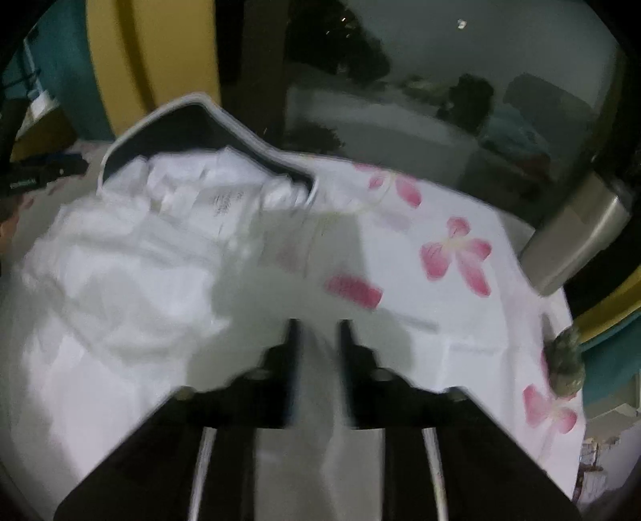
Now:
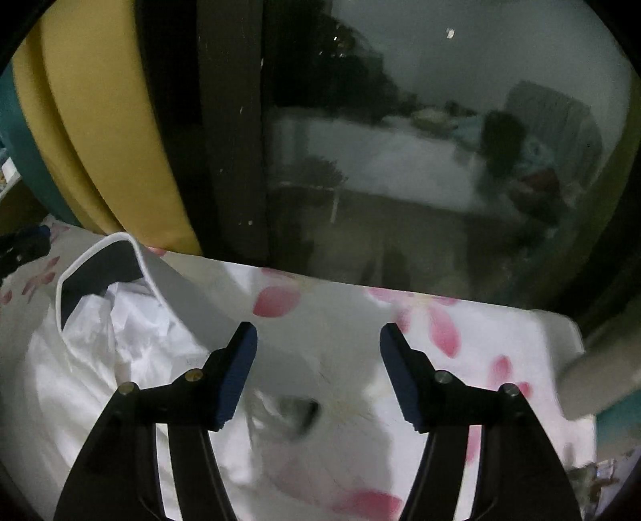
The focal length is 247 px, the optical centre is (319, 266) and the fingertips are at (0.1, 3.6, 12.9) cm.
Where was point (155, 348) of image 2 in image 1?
[187, 185]
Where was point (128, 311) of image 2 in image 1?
[166, 169]
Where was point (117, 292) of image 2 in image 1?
[159, 158]
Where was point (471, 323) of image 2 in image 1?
[432, 193]
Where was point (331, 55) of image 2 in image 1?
[339, 34]
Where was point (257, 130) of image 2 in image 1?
[279, 71]
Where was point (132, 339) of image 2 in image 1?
[166, 185]
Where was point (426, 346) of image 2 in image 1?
[393, 196]
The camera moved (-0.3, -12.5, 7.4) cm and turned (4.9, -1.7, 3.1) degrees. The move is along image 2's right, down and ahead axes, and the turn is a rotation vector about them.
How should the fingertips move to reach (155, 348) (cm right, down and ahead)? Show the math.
In image 1: (187, 185)
Lens distortion: too large to triangulate
Depth by eye ≈ 15.9 cm
Right of the camera ≈ -13.3 cm
Down from the camera ≈ 6.7 cm
Offset = (right, down, depth) - fingertips = (-13.3, 6.7, 15.9) - (0.1, 3.6, 12.9) = (-13.4, 3.1, 3.0) cm
Between the fingers? no
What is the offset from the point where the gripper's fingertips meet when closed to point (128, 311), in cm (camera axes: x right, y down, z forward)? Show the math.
In image 1: (166, 169)
Lens distortion: too large to triangulate
Depth by eye ≈ 17.2 cm
Right of the camera ≈ -17.5 cm
Down from the camera ≈ 4.2 cm
Offset = (right, down, depth) - fingertips = (-17.5, 4.2, 17.2) - (0.1, 3.6, 12.9) = (-17.6, 0.6, 4.3) cm
Between the fingers? no
